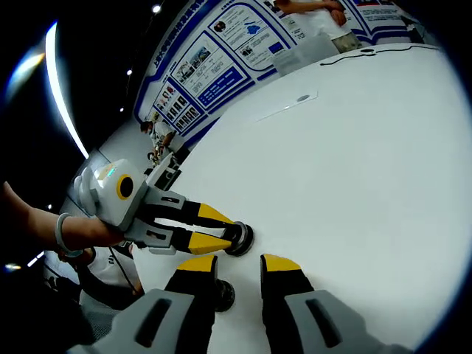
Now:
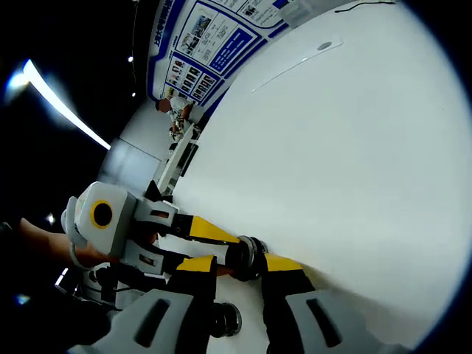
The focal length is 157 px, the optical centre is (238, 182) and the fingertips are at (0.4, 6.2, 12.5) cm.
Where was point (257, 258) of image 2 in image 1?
[247, 239]
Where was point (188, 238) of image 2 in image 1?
[192, 222]
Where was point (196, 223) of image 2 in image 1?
[203, 208]
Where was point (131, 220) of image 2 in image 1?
[141, 203]
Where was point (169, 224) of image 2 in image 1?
[179, 207]
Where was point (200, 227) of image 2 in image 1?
[206, 211]
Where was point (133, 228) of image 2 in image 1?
[142, 210]
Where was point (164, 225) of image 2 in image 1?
[174, 208]
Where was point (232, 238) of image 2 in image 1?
[230, 221]
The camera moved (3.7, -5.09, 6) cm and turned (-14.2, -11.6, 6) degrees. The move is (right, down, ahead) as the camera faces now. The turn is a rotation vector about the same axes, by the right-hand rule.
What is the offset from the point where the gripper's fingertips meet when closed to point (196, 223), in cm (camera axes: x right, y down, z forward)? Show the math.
In image 1: (203, 208)
Lens distortion: small
Corrected for the turn = (203, 208) rotated by (14.2, 11.6, -6) degrees = (236, 170)
Disparity in y = 170 − 223 = -53 px
Pixels from centre = 170 − 182 = -12 px
Depth = (focal length × move down − pixels from centre × move ahead) / disparity = (157 × (-5.09) − (-12) × 6) / (-53) = (-799.13 − (-72)) / (-53) = -727.13 / (-53) = 13.7 cm
Right of the camera ≈ -3.9 cm
Down from the camera ≈ 3.8 cm
Offset = (right, down, depth) − fingertips = (-3.9, 3.8, 13.7) − (0.4, 6.2, 12.5) = (-4.3, -2.4, 1.2) cm
Between the fingers? no
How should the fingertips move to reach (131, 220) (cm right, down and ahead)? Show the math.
In image 1: (141, 203)
Lens distortion: too large to triangulate
Depth by eye ≈ 14.1 cm
Right of the camera ≈ -12.0 cm
Down from the camera ≈ 4.3 cm
Offset = (right, down, depth) − fingertips = (-12.0, 4.3, 14.1) − (0.4, 6.2, 12.5) = (-12.4, -1.9, 1.6) cm
Between the fingers? no
